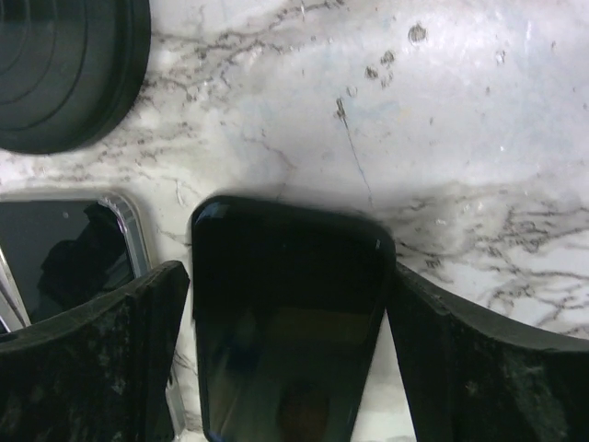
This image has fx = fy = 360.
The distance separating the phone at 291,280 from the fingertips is 0.6 cm.
